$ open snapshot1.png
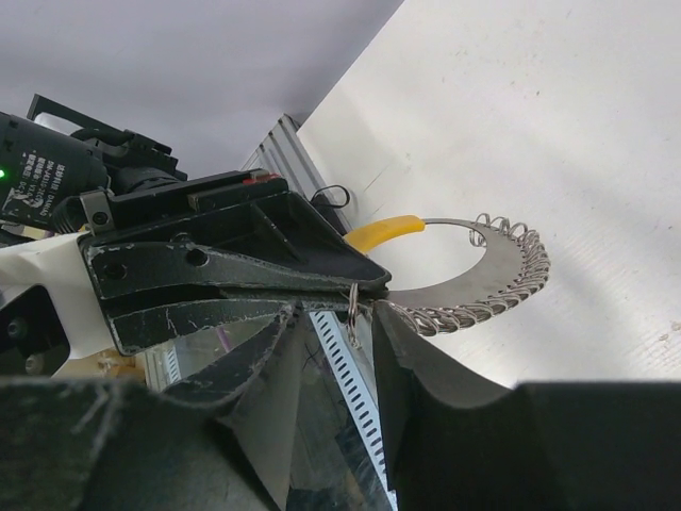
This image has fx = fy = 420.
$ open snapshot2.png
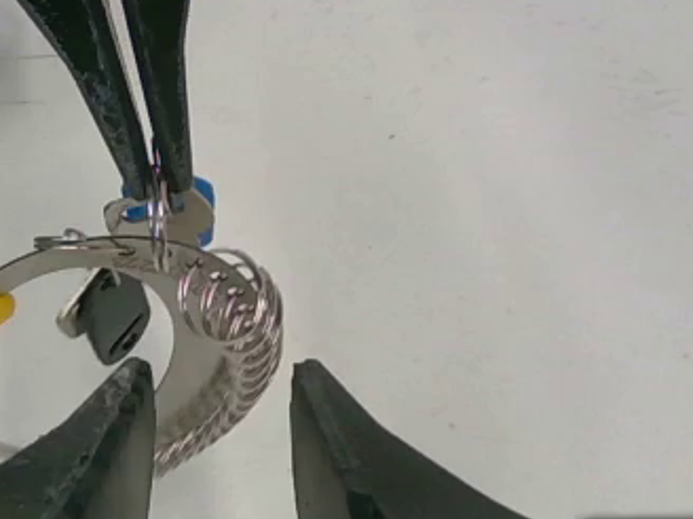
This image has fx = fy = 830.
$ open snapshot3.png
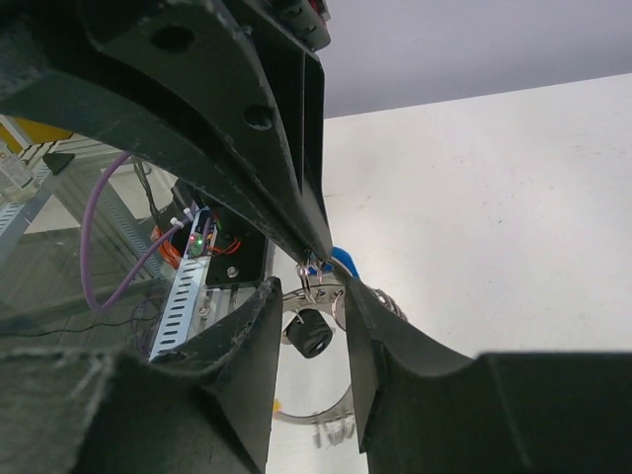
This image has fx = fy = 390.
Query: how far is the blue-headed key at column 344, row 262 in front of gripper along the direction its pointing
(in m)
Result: 0.020 m
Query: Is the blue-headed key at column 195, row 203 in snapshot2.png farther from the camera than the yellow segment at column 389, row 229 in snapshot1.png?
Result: no
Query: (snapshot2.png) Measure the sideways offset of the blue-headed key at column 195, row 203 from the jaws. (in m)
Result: 0.006 m left
